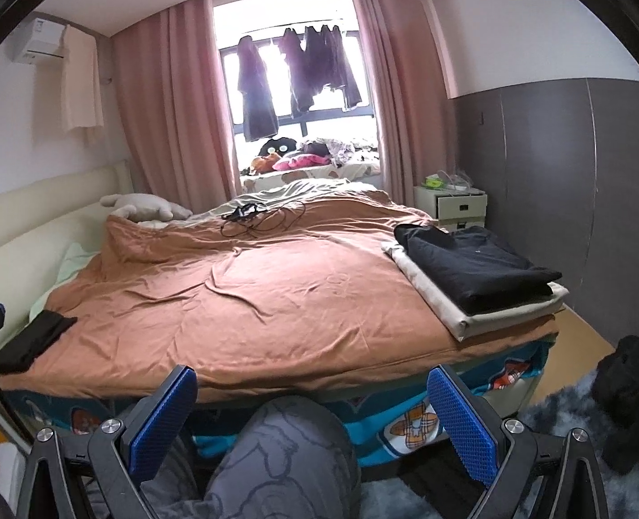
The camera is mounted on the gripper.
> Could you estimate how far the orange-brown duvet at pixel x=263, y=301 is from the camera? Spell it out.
Sixty-two centimetres.
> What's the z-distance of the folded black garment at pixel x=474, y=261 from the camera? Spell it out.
Forty-nine centimetres.
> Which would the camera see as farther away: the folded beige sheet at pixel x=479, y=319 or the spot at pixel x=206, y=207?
The spot at pixel x=206, y=207.
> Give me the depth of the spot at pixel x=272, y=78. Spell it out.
Two hundred twenty-four centimetres.
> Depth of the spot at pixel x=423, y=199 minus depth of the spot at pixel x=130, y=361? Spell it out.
One hundred thirty-eight centimetres.
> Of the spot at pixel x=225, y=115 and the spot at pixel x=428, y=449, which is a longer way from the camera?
The spot at pixel x=225, y=115.
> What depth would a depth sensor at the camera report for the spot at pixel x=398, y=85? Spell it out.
One hundred sixty-nine centimetres.
